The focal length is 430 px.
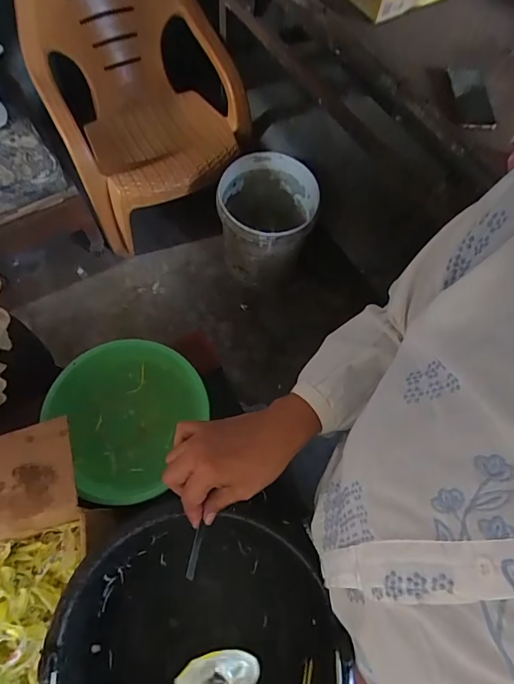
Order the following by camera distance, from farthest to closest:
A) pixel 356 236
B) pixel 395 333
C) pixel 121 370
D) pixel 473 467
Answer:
pixel 356 236, pixel 121 370, pixel 395 333, pixel 473 467

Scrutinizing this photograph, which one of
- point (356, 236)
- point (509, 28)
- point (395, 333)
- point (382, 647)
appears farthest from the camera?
point (356, 236)

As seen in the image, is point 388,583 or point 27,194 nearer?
point 388,583

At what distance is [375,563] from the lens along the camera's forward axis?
264mm

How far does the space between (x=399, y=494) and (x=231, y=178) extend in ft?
4.139

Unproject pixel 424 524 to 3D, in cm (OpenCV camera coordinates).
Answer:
(9.7, 10.6, 24.7)

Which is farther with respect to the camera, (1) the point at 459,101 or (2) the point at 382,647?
(1) the point at 459,101

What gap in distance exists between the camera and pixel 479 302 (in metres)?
0.239

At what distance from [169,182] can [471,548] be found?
127.2cm

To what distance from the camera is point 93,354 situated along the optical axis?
2.109 ft

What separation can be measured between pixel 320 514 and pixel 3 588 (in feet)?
1.360

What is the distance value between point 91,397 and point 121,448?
0.089 meters

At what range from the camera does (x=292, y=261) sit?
1.466m

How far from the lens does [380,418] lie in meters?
0.292

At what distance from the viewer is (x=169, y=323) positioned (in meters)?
1.449

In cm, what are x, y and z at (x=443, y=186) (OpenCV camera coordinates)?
(41.1, -34.4, 94.2)

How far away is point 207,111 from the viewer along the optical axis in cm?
133.8

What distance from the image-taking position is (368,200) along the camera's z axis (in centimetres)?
125.3

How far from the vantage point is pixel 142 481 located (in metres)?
0.614

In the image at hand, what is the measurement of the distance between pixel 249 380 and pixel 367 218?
64.5 centimetres

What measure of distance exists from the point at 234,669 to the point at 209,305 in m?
1.226

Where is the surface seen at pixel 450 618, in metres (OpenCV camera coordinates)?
(0.102, 0.146, 0.225)

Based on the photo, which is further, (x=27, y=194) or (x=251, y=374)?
(x=251, y=374)
